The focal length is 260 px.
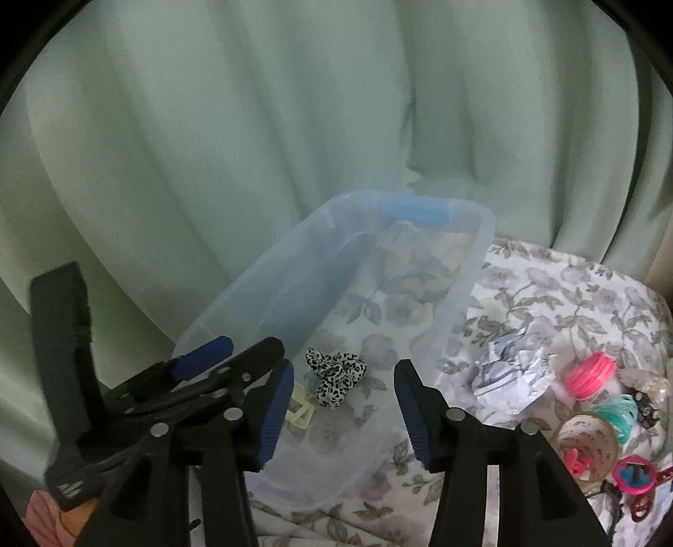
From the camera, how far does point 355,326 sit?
37.6 centimetres

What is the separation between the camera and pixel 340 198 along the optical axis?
0.319 metres

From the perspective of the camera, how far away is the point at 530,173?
11.01 inches

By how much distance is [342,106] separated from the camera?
30.6 centimetres

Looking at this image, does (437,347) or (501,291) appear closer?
(437,347)

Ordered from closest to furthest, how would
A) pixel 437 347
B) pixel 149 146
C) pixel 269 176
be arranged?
pixel 437 347 → pixel 149 146 → pixel 269 176

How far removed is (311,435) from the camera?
0.276 metres

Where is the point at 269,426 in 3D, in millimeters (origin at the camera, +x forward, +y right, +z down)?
(78, -24, 44)

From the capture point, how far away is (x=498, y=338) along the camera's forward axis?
0.230 m

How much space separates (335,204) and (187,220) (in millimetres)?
191

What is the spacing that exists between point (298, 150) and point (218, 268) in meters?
0.235

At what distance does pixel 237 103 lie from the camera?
0.768 ft

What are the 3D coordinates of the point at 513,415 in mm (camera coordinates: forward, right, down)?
(217, 191, 131)

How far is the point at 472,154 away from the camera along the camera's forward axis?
1.022 feet

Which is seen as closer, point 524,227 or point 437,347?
point 437,347

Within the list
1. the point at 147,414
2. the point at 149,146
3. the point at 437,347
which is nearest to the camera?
the point at 147,414

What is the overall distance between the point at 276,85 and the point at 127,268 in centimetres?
33.3

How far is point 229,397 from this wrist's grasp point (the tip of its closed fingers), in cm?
5.9

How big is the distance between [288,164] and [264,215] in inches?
4.37

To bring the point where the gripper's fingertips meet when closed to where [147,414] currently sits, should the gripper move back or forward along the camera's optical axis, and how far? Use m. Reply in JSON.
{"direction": "back", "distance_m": 0.042}

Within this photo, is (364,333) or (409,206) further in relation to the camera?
(364,333)

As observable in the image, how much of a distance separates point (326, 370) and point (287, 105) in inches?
15.50

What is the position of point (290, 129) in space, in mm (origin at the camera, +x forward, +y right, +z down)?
(352, -82, -272)

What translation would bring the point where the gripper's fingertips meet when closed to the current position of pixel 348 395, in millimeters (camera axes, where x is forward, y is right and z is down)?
(173, 7, 85)

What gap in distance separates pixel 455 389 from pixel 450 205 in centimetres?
20.5

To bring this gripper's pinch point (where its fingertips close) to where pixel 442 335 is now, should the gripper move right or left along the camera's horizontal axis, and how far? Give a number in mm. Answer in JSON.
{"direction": "right", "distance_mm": 61}

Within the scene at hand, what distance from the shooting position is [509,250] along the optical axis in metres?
0.384
